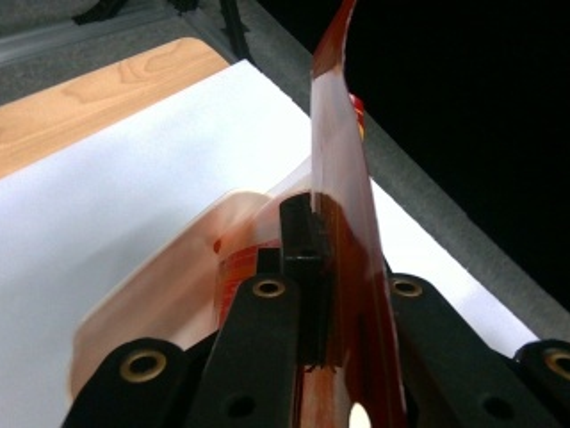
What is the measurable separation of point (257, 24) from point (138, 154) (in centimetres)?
128.8

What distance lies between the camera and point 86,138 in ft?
0.97

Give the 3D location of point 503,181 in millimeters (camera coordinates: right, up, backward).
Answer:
(668, 101, -1191)

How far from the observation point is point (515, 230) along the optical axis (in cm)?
124.8

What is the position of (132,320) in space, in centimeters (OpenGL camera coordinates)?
(-9.9, -6.9, -24.8)

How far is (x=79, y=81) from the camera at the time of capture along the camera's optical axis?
33.6cm

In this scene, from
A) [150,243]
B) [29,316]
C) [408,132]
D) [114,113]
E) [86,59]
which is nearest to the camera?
[29,316]

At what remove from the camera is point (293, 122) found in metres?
0.40

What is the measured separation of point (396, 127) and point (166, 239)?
1188mm

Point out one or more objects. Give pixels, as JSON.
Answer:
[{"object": "packet", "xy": [341, 214]}]

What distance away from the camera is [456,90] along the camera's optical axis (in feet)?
3.72

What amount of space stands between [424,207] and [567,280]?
1.561ft

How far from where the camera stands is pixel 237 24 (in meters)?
1.28

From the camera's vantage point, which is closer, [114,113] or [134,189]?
[134,189]

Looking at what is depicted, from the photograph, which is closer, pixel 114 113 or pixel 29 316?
pixel 29 316

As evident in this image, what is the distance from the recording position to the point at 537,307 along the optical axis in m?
1.28

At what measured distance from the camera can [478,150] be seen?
1.19m

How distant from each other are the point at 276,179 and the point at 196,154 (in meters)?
0.07
